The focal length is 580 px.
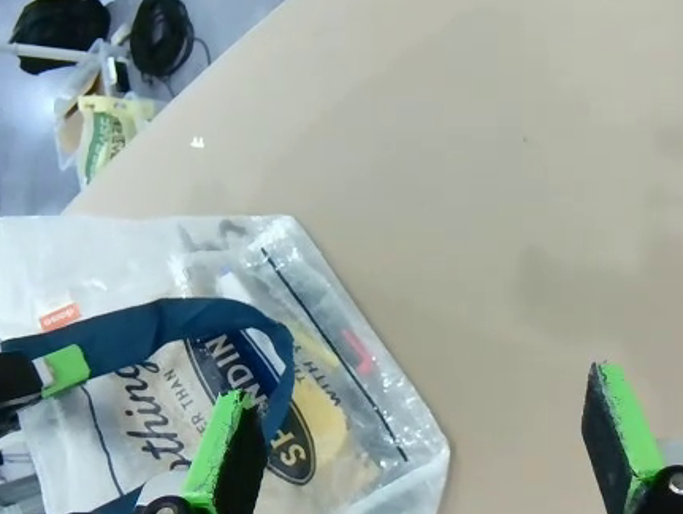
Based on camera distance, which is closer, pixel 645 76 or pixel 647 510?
pixel 647 510

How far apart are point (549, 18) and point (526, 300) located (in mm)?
197

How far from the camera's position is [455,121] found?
0.416 m

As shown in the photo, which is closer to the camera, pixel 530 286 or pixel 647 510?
pixel 647 510

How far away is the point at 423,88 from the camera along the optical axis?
1.428 ft

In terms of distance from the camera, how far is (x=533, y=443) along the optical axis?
1.203 feet

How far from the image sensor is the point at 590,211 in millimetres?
343

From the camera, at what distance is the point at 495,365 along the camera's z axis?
390mm

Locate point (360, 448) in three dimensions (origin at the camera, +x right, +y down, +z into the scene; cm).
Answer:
(1.3, 13.5, 39.4)

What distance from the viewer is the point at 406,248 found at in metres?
0.446

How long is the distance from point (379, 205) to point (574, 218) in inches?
6.48

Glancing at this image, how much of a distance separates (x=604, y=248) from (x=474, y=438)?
0.166 m

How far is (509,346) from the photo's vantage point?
383mm

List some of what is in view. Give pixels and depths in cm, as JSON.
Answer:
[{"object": "shopping bag", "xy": [324, 425], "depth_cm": 39.0}]

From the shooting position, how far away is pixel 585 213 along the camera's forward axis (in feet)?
1.136

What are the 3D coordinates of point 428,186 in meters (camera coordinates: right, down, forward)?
(0.066, -0.054, 0.432)

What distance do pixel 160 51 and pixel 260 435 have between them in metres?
1.979

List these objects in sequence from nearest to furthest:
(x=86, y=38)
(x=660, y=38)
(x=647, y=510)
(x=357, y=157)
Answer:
(x=647, y=510) → (x=660, y=38) → (x=357, y=157) → (x=86, y=38)
